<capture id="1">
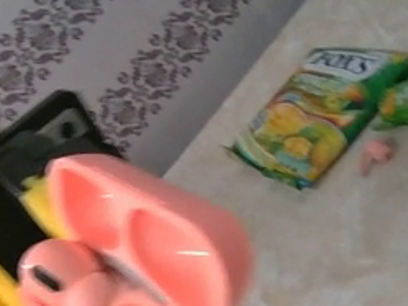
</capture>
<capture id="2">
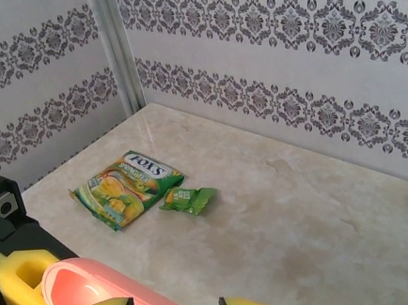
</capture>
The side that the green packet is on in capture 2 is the left.
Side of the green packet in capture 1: right.
